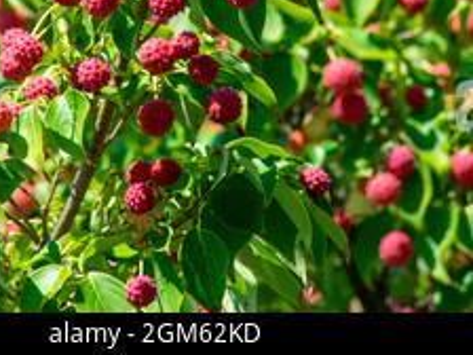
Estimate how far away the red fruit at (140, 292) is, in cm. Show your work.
Edges: (140, 274), (140, 309)
Real span: about 2.0 cm
Apparent span = 309 - 274 = 35 px
Focal length: about 3600 px
Depth = focal length * real span / apparent span = 3600 * 2.0 / 35 = 205.7 cm
